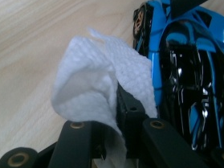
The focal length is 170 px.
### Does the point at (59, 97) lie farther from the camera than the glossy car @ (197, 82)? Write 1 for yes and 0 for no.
0

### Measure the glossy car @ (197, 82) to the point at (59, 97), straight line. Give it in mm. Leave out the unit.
73

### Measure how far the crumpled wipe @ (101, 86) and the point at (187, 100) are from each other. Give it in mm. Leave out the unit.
47

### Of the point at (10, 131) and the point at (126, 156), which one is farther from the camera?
point at (10, 131)

